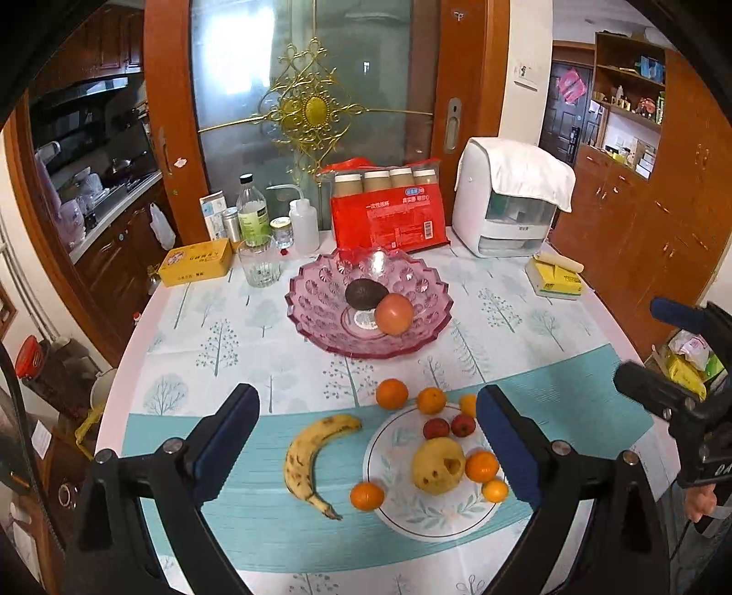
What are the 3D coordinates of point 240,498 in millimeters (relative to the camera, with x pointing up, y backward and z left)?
(-244, -280, 160)

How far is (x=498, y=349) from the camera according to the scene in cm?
46.5

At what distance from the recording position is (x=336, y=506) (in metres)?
0.285

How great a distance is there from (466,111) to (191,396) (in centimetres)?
87.5

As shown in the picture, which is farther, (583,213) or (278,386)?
(583,213)

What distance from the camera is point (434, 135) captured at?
613 mm

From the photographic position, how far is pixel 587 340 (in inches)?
18.71

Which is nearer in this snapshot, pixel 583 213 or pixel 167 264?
pixel 167 264

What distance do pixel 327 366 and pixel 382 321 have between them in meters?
0.113

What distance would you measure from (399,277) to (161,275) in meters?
0.563

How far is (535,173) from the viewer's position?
0.497m

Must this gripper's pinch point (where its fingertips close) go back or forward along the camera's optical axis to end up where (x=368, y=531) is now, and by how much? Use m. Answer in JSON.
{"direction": "forward", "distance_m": 0.132}

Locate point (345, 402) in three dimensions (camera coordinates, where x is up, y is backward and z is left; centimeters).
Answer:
(-13.4, -39.5, 2.8)

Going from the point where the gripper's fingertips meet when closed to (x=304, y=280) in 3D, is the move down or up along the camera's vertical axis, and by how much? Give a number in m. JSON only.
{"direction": "up", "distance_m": 0.089}

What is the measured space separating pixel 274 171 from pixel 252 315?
1.293ft

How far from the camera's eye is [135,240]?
4.041 feet

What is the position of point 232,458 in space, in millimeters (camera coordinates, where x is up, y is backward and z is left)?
(-52, -81, 46)

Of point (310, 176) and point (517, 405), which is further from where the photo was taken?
point (310, 176)

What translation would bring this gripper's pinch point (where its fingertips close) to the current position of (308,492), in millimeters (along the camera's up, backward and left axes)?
(-183, -152, 66)

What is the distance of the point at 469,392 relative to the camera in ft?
1.330

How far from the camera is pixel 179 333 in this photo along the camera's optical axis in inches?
18.63

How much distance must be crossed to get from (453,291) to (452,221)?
1.046 feet

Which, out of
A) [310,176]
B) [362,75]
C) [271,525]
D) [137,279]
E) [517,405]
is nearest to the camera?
[271,525]

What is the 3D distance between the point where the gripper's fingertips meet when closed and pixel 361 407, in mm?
279

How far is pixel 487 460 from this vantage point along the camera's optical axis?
29.4 centimetres

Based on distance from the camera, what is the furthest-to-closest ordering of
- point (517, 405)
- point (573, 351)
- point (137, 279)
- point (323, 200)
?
point (137, 279) → point (323, 200) → point (573, 351) → point (517, 405)

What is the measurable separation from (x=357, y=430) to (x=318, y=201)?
598 millimetres
